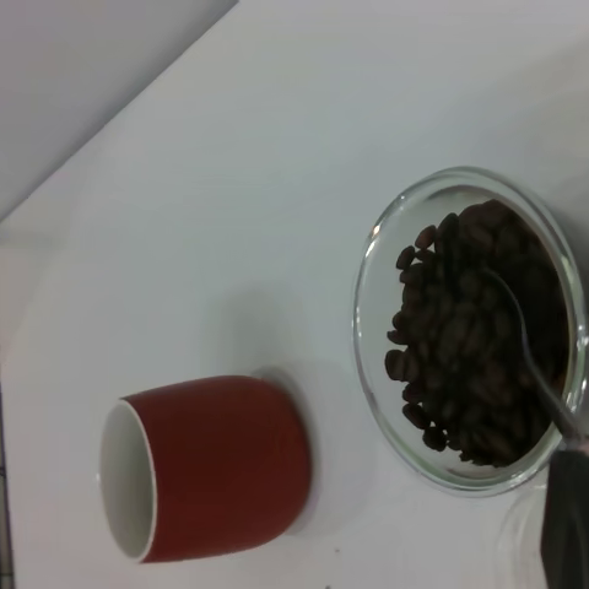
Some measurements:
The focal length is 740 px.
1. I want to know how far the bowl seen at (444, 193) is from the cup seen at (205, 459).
199 millimetres.
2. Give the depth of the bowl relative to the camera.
215 millimetres.
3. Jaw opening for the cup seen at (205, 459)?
112 millimetres.
